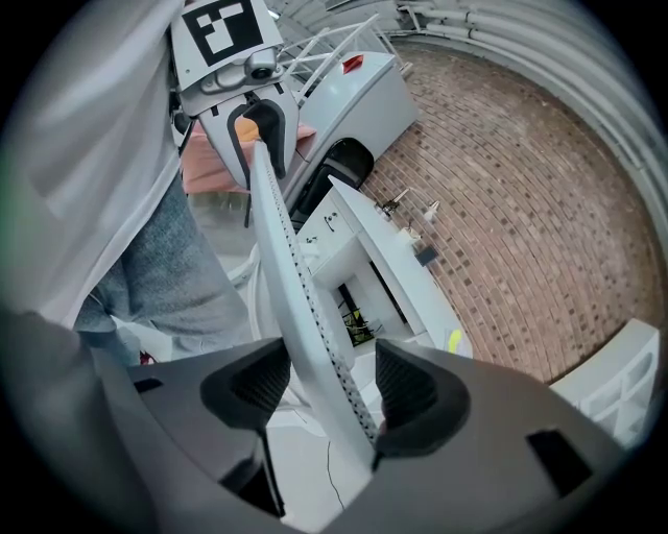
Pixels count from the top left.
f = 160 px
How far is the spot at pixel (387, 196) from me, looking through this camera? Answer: Looks like 115.0 cm.
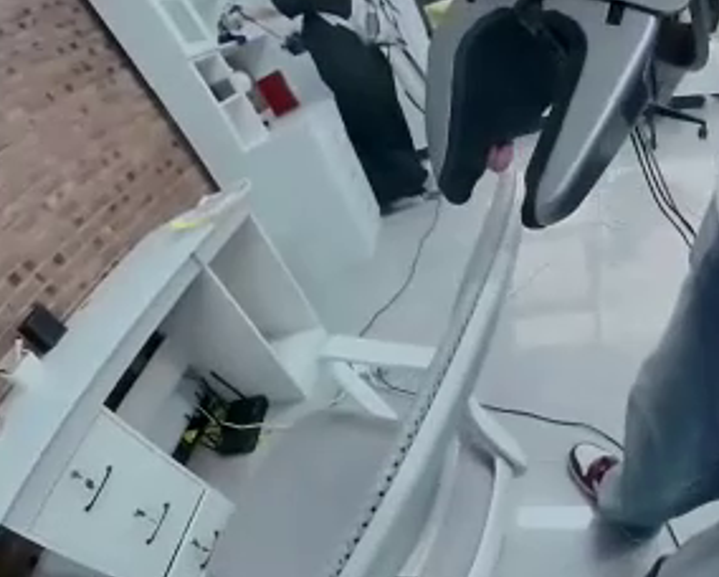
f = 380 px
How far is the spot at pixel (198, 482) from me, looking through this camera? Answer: Looks like 85.8 cm.
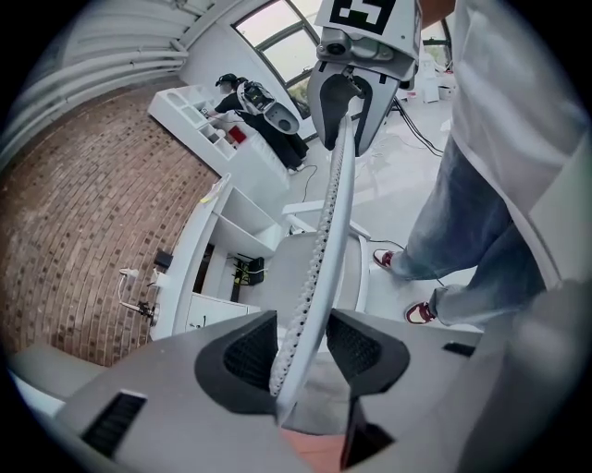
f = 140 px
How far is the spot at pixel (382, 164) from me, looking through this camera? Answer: Looks like 114.4 cm.
